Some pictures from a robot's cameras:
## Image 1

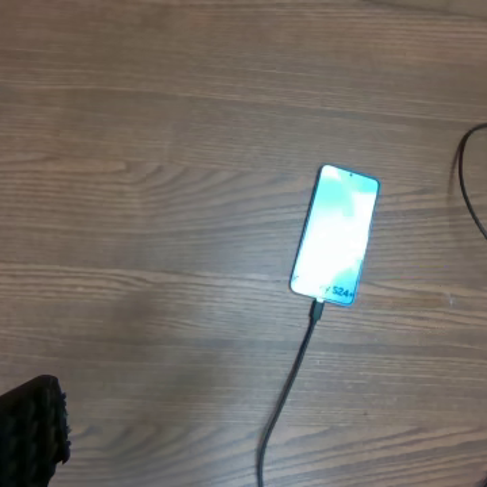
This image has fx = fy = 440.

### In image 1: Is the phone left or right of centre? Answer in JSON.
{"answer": "right"}

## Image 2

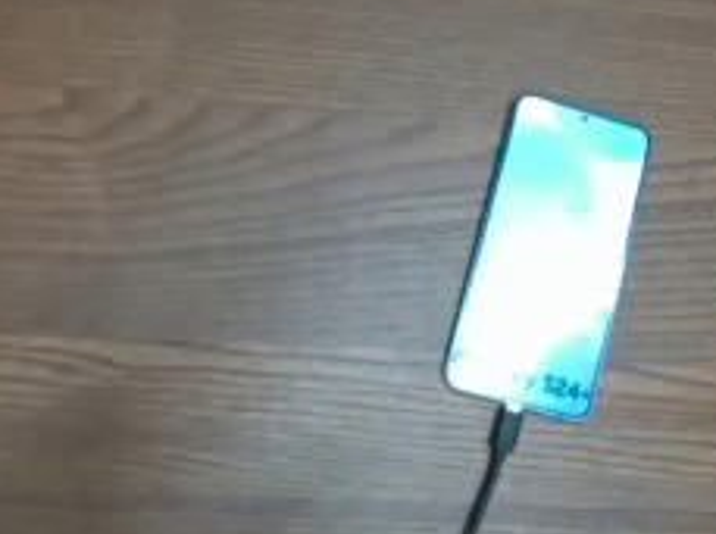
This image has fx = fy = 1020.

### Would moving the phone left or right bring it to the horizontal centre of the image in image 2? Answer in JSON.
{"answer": "left"}

